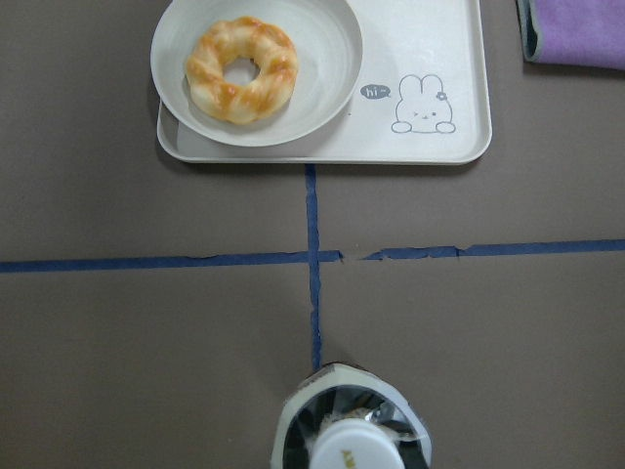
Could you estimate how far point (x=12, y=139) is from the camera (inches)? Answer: Around 17.0 in.
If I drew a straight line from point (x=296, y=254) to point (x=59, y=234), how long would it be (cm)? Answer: It comes to 21.4 cm.
